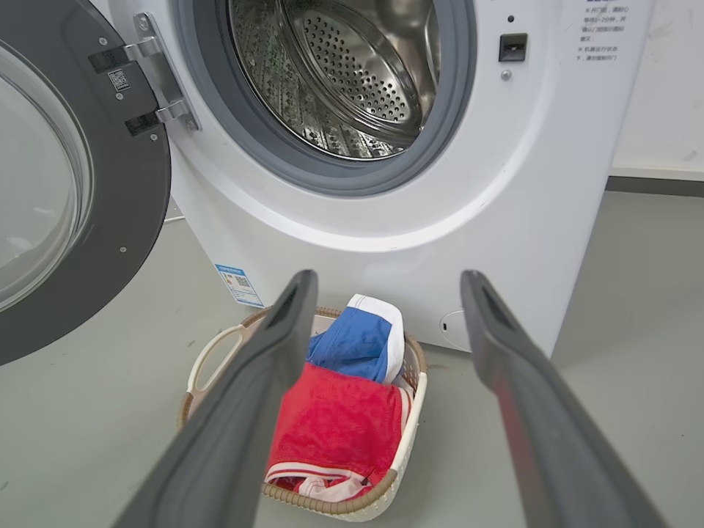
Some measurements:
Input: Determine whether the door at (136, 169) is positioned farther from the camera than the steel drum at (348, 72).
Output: No
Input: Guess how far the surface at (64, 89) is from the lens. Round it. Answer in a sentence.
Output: From the viewpoint of this photo, the surface at (64, 89) is 39 cm away.
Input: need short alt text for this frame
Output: Gripper over a clothes basket by an open washer
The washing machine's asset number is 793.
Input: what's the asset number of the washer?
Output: The washer's asset number is 793.
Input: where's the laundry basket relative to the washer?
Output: The basket is on the floor next to the washer, in front of it and below the open drum.
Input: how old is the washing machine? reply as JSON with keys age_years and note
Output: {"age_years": null, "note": "can't tell the machine's age from the photo"}
